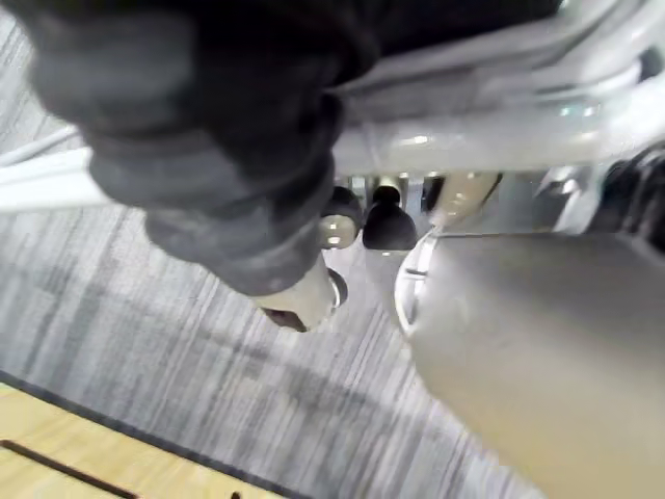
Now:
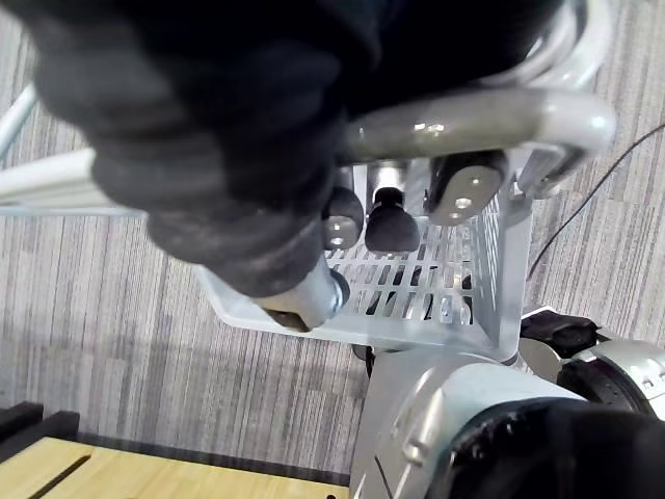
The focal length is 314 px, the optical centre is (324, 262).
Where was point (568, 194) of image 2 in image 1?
hidden
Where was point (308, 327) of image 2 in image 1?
on the gripper
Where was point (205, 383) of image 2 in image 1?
[134, 341]
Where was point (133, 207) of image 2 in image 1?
on the gripper
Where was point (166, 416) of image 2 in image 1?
[81, 368]
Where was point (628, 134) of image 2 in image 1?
hidden
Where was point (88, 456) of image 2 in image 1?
out of view
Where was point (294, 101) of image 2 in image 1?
on the gripper
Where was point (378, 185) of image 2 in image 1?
on the gripper
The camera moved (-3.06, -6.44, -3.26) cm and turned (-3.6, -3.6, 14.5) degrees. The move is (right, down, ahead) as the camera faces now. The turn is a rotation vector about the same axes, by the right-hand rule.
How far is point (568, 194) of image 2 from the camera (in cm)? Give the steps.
In image 1: hidden, so can't triangulate
Depth ≈ 61.0 cm
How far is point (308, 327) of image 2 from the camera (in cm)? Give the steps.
In image 1: it moves with the camera, so can't triangulate
Depth ≈ 11.0 cm
